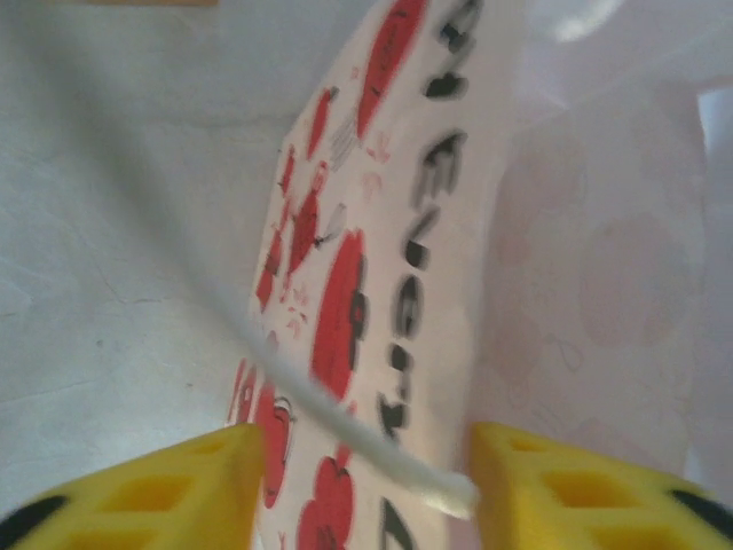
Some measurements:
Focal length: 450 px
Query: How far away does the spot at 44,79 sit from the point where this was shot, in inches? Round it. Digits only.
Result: 11
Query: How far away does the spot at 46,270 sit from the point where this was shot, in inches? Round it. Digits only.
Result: 11
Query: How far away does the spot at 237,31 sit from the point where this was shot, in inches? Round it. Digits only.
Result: 13
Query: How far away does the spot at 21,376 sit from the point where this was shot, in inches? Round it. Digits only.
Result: 10
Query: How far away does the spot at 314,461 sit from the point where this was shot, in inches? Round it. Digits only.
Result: 6
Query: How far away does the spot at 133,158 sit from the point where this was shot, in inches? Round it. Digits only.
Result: 11
